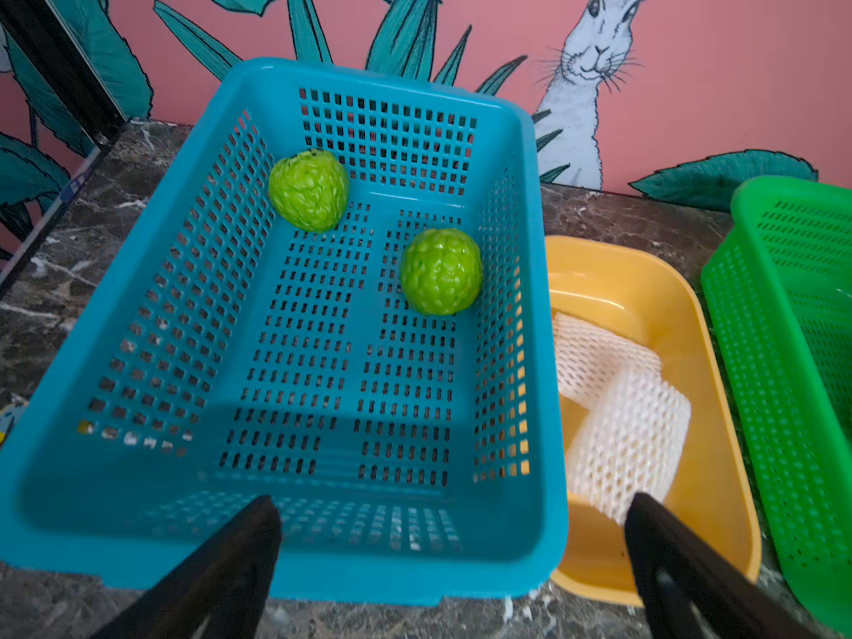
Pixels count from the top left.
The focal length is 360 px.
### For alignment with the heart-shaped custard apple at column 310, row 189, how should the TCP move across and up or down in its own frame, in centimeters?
11.9 centimeters left, then 3.5 centimeters up

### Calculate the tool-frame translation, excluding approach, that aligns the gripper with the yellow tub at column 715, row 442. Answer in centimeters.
19.2 centimeters right, then 10.8 centimeters down

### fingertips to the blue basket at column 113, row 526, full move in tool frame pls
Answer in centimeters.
14.8 centimeters left, then 6.3 centimeters down, then 3.8 centimeters forward

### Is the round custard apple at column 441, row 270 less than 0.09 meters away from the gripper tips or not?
no

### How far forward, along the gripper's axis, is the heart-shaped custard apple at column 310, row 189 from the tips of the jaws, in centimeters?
~25.7 centimeters

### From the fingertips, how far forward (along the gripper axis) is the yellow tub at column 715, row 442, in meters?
~0.127 meters

